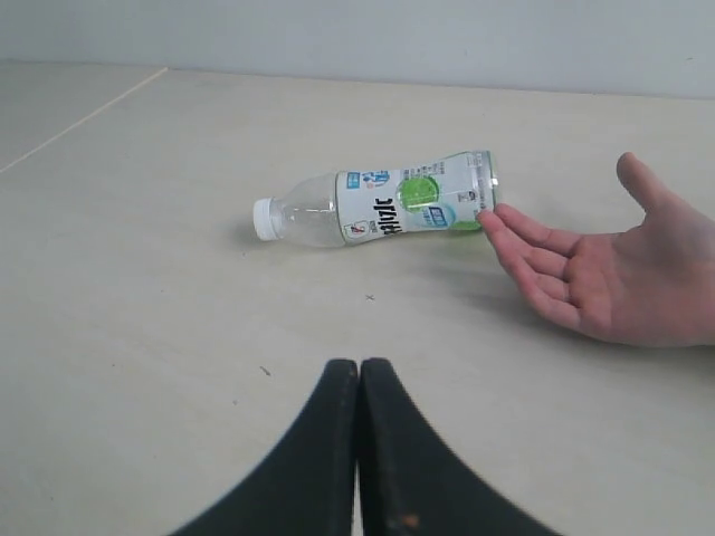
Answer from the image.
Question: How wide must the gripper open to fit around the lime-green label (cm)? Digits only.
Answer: 5.8

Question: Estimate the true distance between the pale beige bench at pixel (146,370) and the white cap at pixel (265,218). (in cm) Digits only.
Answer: 16.8

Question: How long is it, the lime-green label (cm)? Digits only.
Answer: 13.4

